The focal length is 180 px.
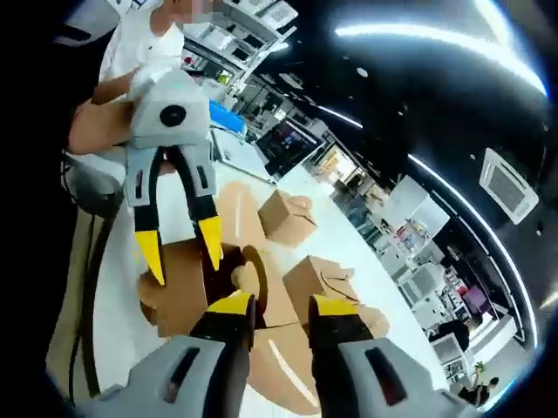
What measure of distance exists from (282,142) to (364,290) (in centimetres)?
67.4

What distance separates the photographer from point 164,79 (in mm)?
96

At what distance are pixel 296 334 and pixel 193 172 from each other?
18.3 centimetres

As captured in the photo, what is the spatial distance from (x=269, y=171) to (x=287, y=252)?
0.400 metres

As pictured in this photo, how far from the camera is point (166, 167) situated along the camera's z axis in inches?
6.80

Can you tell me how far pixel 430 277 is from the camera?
1758mm

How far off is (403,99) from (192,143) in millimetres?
3261

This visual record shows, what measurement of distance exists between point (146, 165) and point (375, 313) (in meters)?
0.360

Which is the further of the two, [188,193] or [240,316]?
[188,193]

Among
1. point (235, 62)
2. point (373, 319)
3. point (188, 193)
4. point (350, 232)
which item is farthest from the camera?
point (235, 62)

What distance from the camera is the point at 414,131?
2.492 metres

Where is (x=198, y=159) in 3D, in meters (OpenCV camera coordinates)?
(-0.084, -0.050, 0.165)

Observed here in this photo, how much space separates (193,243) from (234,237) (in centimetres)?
4.9

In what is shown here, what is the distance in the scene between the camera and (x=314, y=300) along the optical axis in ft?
0.334

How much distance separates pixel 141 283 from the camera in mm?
113

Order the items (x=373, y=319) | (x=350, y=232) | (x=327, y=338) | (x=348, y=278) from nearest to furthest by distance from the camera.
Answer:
(x=327, y=338)
(x=373, y=319)
(x=348, y=278)
(x=350, y=232)

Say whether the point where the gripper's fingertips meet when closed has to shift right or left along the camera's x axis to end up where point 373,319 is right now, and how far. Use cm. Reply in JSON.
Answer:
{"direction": "right", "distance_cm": 13.0}

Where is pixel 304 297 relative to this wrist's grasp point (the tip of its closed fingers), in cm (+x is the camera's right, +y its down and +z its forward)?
(2.3, 8.3, 13.4)

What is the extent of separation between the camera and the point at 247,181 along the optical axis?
22.30 inches

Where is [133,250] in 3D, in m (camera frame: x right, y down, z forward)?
(-0.189, 0.052, 0.171)

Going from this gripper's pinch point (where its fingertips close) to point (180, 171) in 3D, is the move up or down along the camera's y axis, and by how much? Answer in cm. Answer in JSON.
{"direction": "up", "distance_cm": 9.4}

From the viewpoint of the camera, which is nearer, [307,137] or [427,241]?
[307,137]

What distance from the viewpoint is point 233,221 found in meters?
0.207

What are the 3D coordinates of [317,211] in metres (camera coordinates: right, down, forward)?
(0.164, 0.007, 0.843)

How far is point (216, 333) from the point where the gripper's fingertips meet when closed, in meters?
0.077

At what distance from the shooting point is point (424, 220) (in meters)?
3.050

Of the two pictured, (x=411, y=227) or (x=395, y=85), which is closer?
(x=395, y=85)
